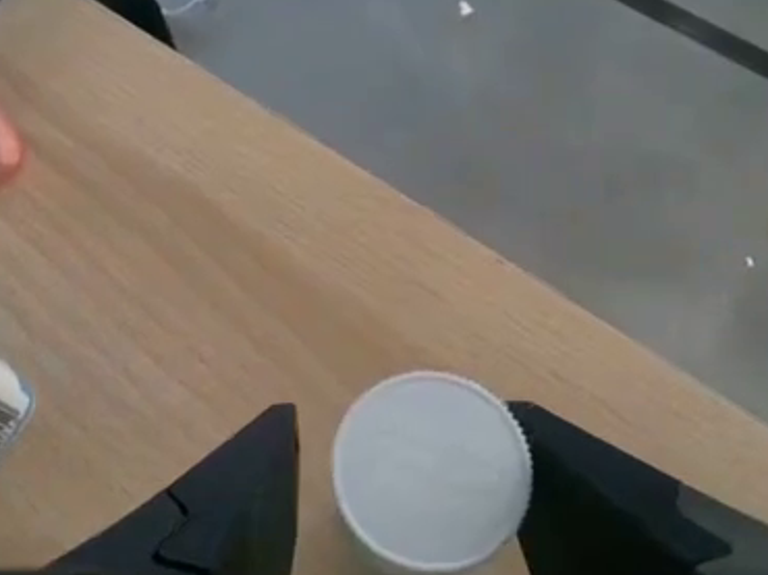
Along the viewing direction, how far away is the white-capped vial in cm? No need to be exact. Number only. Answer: 9
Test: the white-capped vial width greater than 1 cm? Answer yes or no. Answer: yes
